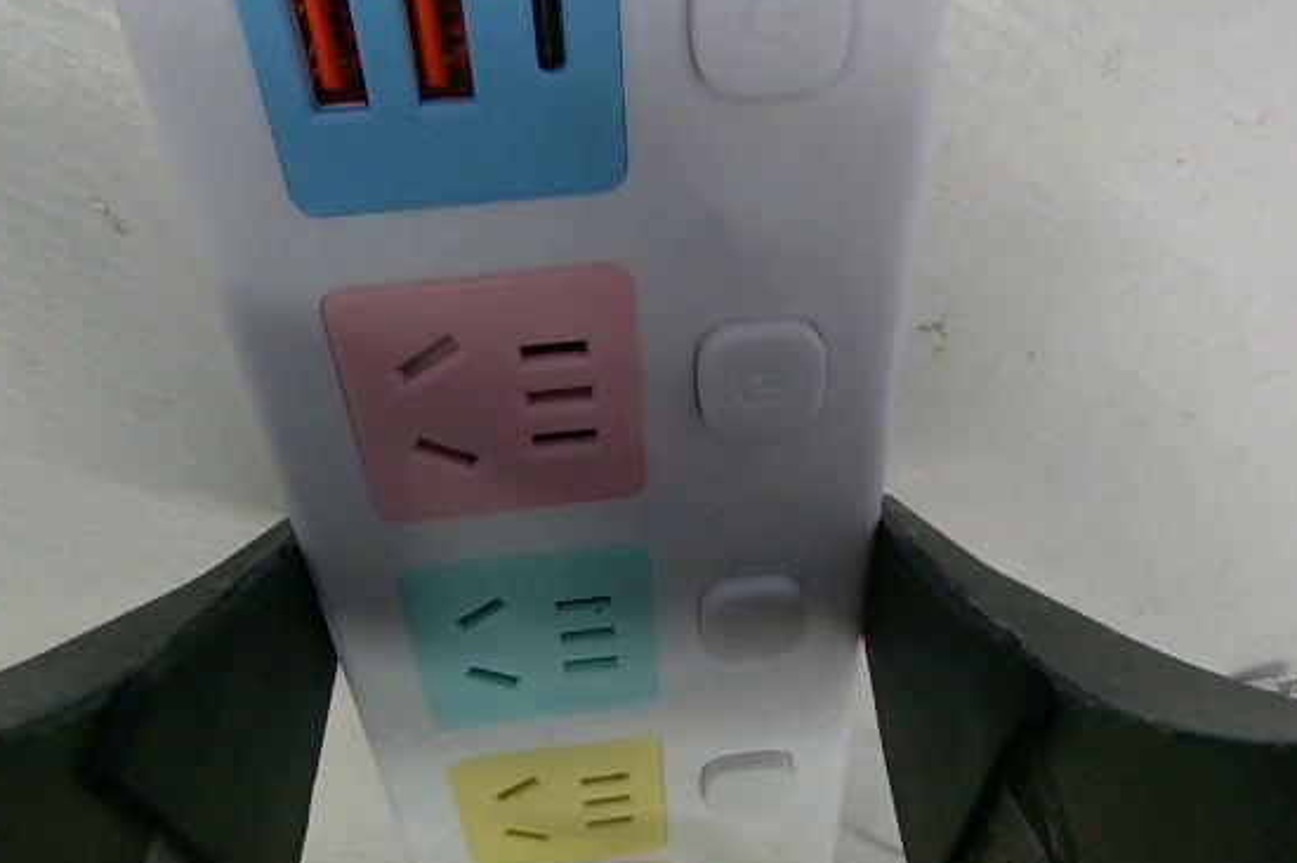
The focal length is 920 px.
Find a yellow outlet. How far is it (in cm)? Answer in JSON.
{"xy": [588, 800], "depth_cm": 15.0}
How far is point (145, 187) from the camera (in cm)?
11.8
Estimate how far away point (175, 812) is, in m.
0.088
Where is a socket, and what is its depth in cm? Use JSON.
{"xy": [489, 385], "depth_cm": 10.4}
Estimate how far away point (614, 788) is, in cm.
14.9
